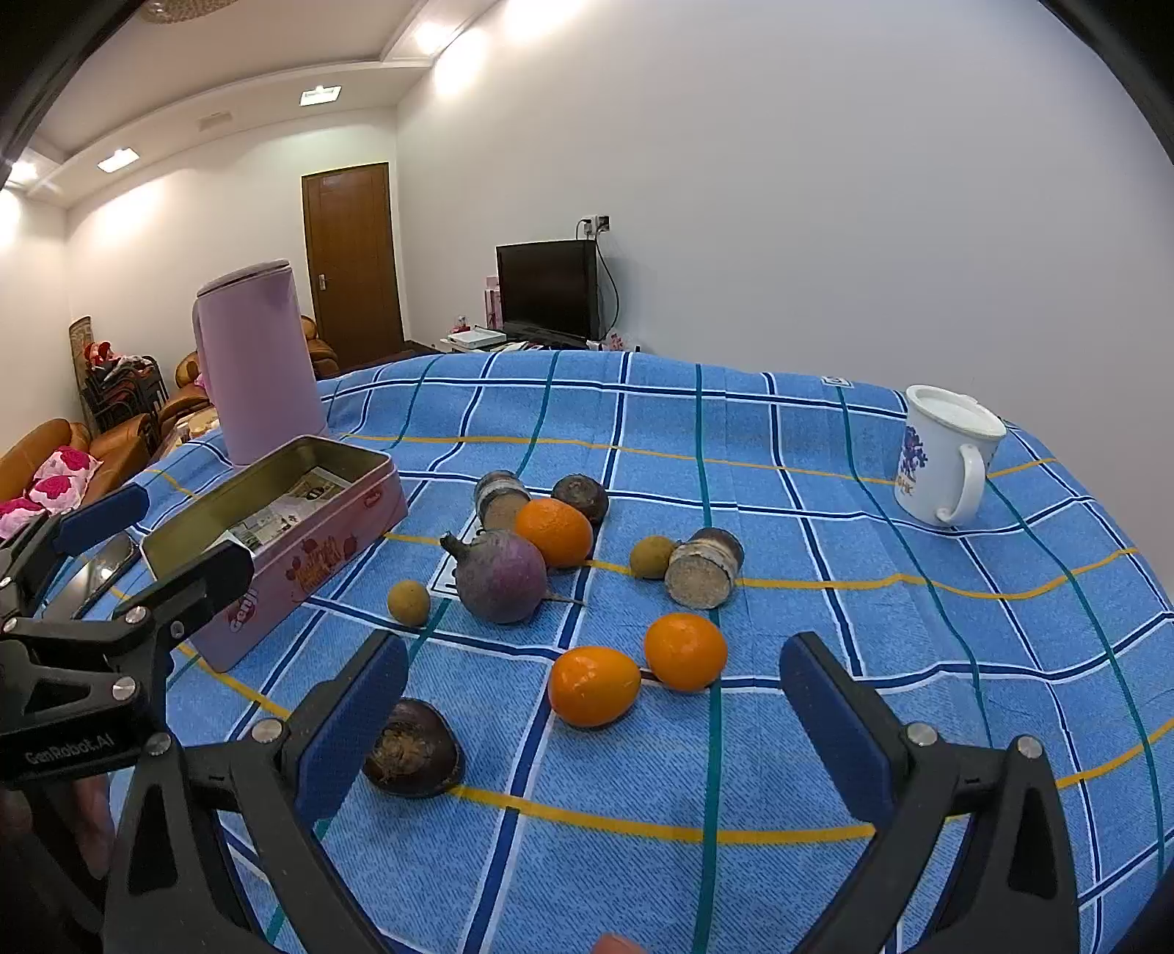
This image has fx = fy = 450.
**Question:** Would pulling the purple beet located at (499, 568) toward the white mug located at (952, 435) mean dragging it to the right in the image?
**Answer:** Yes.

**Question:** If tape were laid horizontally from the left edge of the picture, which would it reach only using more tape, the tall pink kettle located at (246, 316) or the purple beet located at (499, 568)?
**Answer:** The purple beet.

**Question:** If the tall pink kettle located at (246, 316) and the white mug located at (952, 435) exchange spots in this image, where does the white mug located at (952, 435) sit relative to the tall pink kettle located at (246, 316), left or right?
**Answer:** Left.

